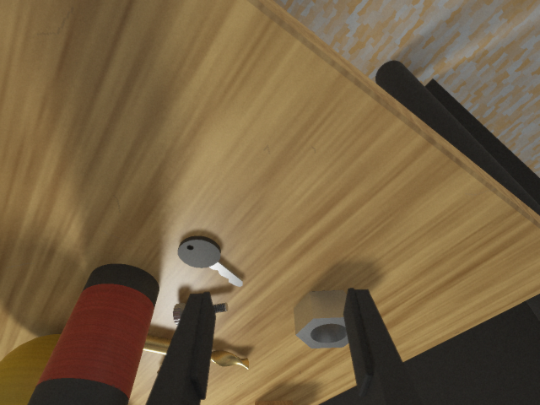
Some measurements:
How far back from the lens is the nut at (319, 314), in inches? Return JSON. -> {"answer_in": 8.4}
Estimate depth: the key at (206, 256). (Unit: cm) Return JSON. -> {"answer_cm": 19.9}
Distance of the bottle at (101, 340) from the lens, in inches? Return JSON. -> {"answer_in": 6.7}
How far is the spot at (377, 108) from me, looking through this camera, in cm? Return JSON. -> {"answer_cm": 14.5}
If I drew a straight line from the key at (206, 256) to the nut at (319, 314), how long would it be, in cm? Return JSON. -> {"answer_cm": 8.0}
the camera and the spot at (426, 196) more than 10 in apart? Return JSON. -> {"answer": false}
